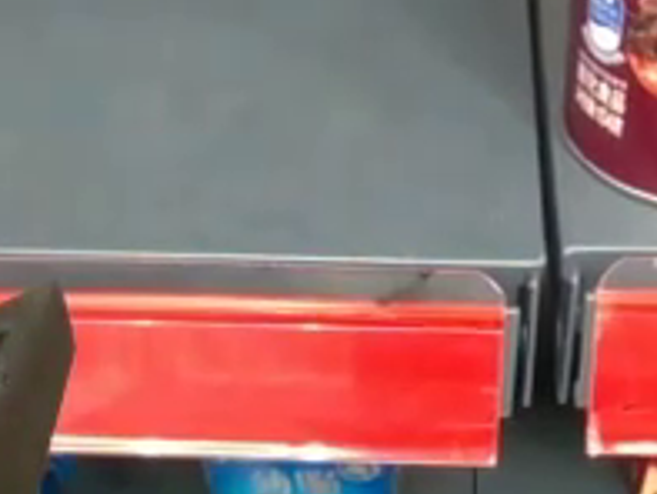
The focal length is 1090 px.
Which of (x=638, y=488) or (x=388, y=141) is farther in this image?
(x=638, y=488)

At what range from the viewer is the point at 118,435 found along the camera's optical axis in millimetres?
254

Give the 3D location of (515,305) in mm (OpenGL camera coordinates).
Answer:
(41, -13, -236)

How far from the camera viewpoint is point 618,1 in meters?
0.217

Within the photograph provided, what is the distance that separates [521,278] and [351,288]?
37 millimetres

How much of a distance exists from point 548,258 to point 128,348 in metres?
0.095

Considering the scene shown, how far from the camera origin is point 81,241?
0.824 ft

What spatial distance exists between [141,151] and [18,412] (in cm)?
16.6

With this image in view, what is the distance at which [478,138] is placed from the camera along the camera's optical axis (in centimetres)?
26.3

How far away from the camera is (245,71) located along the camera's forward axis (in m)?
0.289

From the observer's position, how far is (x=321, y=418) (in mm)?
245

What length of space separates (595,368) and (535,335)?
0.049 feet

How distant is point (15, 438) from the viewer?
108 millimetres

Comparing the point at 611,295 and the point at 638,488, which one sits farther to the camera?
the point at 638,488

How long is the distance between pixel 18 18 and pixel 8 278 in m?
0.093

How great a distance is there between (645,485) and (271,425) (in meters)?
0.415

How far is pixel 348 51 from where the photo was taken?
0.291 meters

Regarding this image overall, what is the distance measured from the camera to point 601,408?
23.6 centimetres

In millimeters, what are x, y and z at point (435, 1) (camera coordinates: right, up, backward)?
(29, 66, -303)

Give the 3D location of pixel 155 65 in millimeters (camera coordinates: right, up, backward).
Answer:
(-44, 46, -294)
